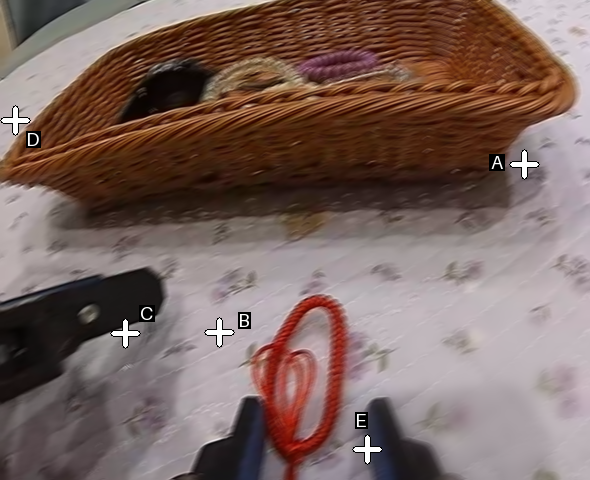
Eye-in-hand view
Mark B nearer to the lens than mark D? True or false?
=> True.
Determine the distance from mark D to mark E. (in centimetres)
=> 53.5 cm or so.
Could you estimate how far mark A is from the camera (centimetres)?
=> It's about 18.0 cm away.
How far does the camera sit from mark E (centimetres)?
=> I'd say 10.1 cm.
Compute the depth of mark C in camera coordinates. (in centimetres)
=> Maybe 15.0 cm.
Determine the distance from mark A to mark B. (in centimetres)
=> I get 16.8 cm.
